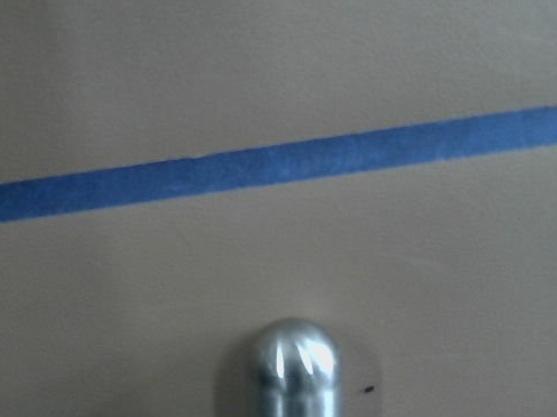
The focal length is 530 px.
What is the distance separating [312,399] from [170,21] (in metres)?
0.10

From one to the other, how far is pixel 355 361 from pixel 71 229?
8.5cm

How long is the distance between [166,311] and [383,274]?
5.9cm

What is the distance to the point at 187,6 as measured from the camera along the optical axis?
12.6cm

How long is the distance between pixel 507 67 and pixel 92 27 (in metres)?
0.10

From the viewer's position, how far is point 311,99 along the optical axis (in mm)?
132

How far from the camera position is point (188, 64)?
0.422ft

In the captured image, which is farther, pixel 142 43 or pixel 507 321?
pixel 507 321

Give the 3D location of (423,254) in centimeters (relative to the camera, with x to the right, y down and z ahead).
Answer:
(3.8, 1.2, 14.2)

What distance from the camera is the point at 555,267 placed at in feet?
0.47

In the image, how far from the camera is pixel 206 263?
14.0 cm

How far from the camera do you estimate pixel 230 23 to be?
0.13 m

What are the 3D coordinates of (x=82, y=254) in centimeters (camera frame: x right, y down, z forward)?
(-5.1, 1.2, 13.8)

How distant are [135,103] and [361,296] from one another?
7.7 cm

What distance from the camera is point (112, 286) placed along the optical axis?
0.14 m

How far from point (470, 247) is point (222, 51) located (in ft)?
0.27

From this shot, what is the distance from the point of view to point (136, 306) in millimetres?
142

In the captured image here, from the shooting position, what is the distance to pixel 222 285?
141 mm

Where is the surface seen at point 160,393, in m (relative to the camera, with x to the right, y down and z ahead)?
(-0.033, 0.053, 0.148)
